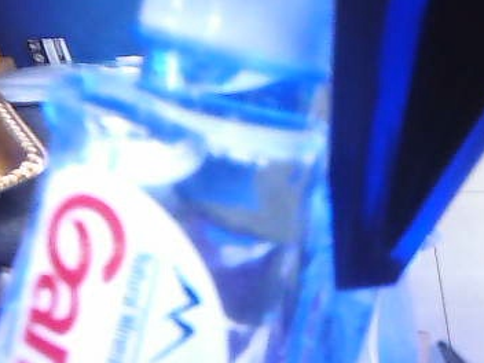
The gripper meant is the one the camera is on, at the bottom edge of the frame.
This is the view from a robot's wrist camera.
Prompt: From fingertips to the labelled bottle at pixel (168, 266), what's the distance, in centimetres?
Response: 3.1 cm

